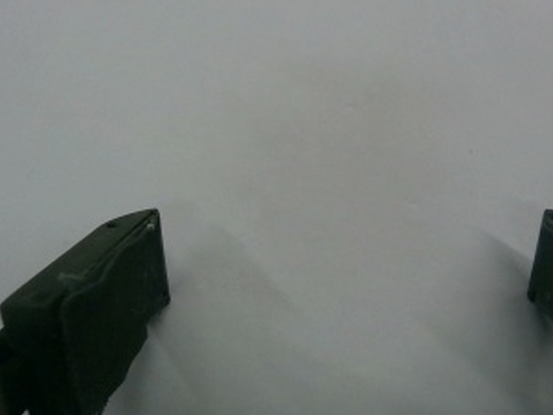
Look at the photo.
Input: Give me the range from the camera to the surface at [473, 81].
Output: It's 0.126m away.
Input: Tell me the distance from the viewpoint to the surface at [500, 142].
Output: Approximately 0.116m.
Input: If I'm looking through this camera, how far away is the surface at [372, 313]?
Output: 0.100m.
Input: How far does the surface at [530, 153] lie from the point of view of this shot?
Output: About 0.113m from the camera.
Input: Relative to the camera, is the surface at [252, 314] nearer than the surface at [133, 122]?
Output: Yes
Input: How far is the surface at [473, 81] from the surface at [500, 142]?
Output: I get 0.024m.
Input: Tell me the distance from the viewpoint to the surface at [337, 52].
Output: Maybe 0.138m.
